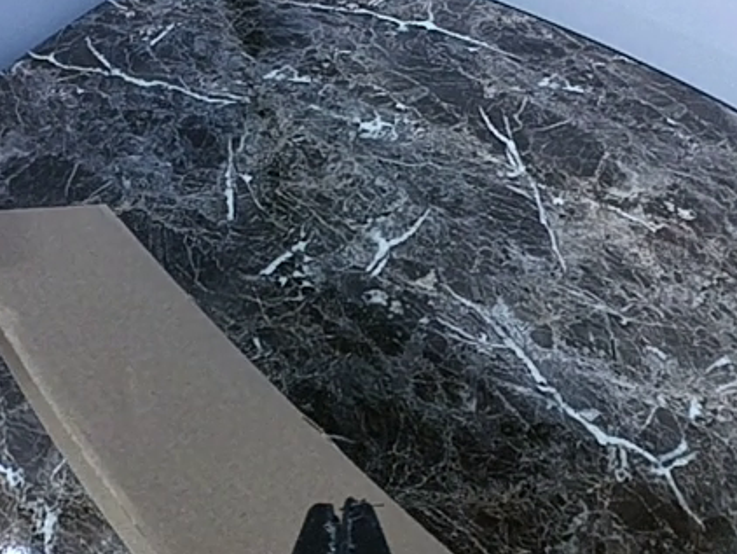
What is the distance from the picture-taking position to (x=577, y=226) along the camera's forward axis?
0.42 m

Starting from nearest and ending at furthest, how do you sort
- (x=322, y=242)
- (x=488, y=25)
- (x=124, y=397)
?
(x=124, y=397), (x=322, y=242), (x=488, y=25)

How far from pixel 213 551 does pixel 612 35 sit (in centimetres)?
61.0

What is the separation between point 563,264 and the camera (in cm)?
40.4

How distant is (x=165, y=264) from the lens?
1.328 ft

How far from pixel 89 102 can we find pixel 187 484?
487 millimetres

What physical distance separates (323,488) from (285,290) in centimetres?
26.1

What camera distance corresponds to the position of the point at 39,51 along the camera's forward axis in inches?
21.81

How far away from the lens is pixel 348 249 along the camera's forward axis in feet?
1.35

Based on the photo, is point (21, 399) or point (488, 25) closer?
point (21, 399)

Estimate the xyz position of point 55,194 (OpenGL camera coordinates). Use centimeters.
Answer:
(-25.7, 6.4, -44.1)

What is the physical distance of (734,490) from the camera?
0.31 metres

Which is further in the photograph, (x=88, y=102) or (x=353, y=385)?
(x=88, y=102)

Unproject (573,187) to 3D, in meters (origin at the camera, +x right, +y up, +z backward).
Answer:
(0.160, 0.067, -0.443)

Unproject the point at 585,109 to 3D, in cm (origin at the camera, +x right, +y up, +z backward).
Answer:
(19.4, 14.5, -49.2)

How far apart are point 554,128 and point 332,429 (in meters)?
0.31

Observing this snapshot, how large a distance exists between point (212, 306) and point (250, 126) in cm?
17.2

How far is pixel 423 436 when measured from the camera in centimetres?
34.1

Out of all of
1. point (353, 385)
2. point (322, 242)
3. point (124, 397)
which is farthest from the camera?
point (322, 242)

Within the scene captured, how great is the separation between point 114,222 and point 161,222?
0.787 ft

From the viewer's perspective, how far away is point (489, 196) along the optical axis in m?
0.44

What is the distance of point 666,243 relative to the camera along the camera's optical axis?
1.360ft

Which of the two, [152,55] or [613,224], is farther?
[152,55]
